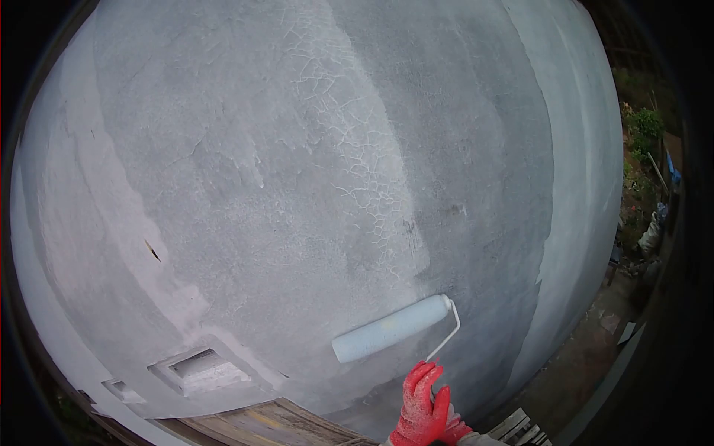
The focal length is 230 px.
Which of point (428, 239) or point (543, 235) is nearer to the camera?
point (428, 239)

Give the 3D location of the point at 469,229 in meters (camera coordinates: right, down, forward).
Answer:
(0.232, -0.002, 0.405)

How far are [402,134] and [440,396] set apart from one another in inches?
15.63

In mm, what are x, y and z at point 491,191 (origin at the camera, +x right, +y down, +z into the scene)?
(281, -77, 391)

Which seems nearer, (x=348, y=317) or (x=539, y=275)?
(x=348, y=317)

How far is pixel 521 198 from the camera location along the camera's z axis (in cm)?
42.7

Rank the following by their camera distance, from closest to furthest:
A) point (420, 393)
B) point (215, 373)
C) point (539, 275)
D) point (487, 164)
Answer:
point (420, 393)
point (487, 164)
point (215, 373)
point (539, 275)

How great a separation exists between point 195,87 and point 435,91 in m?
0.357

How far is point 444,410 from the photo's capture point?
23.5 cm

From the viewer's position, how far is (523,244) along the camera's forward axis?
48.5cm

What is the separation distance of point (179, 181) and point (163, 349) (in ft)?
1.227

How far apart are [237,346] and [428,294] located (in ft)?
1.299

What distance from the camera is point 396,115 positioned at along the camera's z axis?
299 mm

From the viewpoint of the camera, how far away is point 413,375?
293 millimetres

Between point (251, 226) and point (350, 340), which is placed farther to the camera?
point (350, 340)

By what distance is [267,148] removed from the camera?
0.273 meters

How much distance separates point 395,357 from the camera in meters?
0.481

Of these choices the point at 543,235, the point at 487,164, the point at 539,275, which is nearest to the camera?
the point at 487,164

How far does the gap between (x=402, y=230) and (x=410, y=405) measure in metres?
0.285

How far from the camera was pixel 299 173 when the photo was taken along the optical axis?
0.297 meters

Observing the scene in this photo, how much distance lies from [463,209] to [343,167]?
23.5cm

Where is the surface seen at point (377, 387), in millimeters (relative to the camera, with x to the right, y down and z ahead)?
(73, 437, 520)

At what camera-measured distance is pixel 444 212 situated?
376 mm
